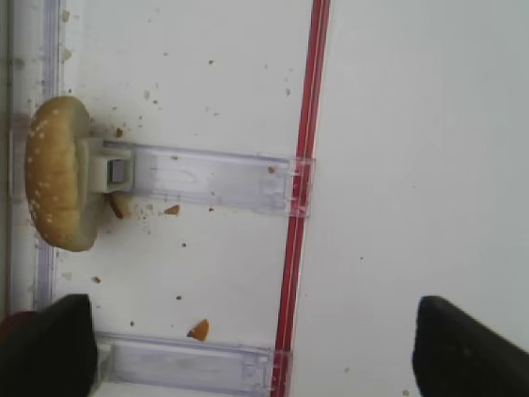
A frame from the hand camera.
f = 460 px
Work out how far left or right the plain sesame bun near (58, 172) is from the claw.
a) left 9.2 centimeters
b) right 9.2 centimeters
a
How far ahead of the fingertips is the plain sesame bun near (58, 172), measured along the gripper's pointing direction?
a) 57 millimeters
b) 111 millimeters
b
